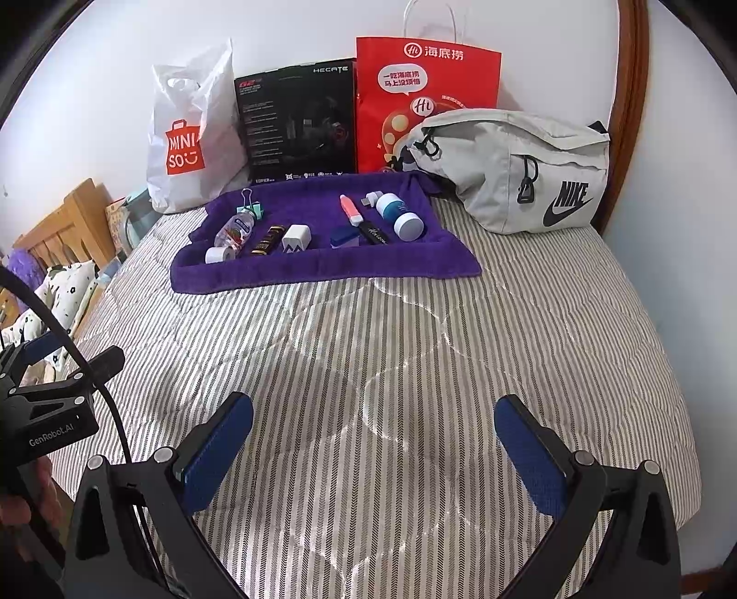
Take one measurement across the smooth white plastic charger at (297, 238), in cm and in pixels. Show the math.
Real size ≈ 3.5 cm
Edge pixels: (282, 238), (311, 238)
Size in pixels = 311 - 282 = 29 px
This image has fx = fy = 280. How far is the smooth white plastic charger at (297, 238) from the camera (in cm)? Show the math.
Depth = focal length × real size / size in pixels = 280 × 3.5 / 29 = 33.8 cm
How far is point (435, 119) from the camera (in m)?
0.31
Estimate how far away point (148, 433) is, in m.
0.19
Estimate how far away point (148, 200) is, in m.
0.45
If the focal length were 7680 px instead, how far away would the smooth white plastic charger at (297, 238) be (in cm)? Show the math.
Depth = focal length × real size / size in pixels = 7680 × 3.5 / 29 = 926.9 cm
